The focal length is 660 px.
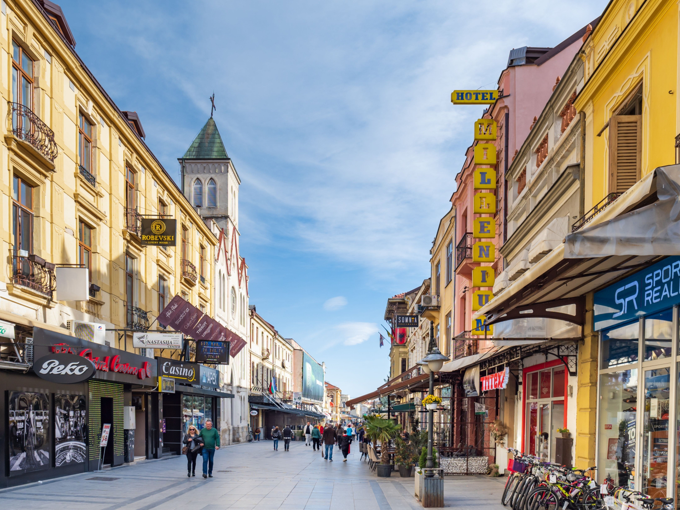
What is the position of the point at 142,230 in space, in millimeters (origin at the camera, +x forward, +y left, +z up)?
(23920, 7081, 871)

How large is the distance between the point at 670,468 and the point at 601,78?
20.6 ft

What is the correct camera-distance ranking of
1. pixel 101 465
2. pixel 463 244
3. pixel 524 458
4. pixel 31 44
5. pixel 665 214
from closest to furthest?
pixel 665 214 → pixel 524 458 → pixel 31 44 → pixel 101 465 → pixel 463 244

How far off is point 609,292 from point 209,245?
30.6 meters

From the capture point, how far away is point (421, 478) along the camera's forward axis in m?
12.6

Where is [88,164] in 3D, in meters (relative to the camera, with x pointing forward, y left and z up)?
(20.12, 7.56, 2.72)

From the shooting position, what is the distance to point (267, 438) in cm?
5945

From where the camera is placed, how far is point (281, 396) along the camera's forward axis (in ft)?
224

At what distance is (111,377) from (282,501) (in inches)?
305

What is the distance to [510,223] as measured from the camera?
19405 millimetres

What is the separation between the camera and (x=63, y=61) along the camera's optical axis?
18.1 metres

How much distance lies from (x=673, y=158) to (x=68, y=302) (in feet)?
48.6

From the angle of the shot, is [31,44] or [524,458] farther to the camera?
[31,44]

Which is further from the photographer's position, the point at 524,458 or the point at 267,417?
the point at 267,417

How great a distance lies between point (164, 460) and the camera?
25.0 m

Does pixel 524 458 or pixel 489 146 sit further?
pixel 489 146

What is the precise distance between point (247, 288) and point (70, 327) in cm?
3396

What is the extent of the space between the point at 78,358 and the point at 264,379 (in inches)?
1779

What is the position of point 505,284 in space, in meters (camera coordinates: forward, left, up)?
(14.58, -3.66, -0.65)

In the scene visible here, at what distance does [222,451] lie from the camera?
1330 inches

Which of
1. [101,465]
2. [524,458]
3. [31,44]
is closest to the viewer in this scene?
[524,458]

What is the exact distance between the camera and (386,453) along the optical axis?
64.6ft

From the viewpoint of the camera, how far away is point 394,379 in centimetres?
3869
